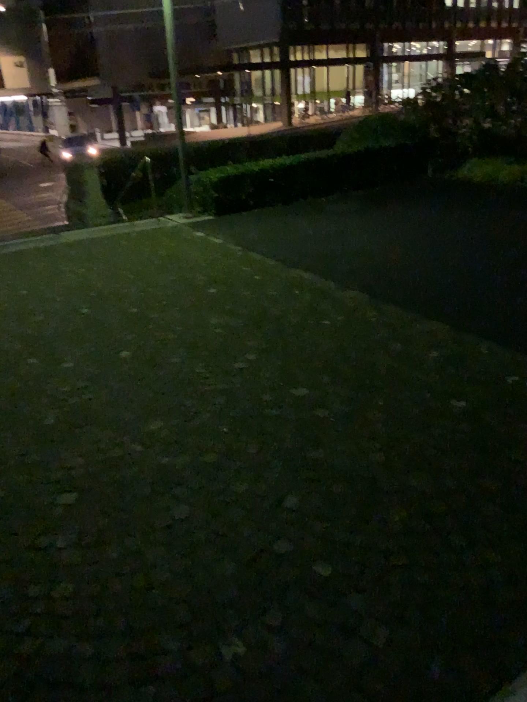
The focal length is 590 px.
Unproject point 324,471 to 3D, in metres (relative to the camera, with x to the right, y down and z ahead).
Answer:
(0.31, 0.64, 2.92)

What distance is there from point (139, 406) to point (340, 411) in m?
1.26

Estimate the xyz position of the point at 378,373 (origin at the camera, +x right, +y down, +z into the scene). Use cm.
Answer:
(77, 20, 386)

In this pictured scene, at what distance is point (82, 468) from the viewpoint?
3.08 meters

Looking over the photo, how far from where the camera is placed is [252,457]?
3096 millimetres

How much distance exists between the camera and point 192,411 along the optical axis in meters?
3.60

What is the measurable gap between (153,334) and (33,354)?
0.94 m

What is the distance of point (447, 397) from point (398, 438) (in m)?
0.56

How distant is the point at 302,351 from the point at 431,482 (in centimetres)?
170

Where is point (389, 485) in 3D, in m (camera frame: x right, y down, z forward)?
(0.60, 0.67, 2.77)

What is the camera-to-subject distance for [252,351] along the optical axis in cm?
433

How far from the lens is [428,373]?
3803 millimetres

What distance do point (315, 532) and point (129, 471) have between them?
1066 millimetres

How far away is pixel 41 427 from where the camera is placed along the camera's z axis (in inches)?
138

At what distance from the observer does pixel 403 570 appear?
90.1 inches

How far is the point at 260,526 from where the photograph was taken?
8.47 feet

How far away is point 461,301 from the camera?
4914 millimetres
